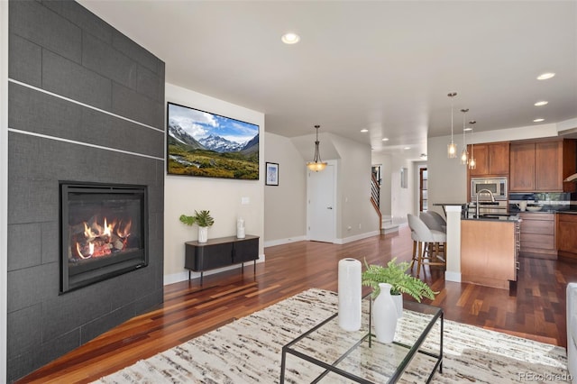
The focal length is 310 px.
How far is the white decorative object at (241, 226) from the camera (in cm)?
469.9
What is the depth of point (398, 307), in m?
1.900
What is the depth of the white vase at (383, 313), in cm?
172.4
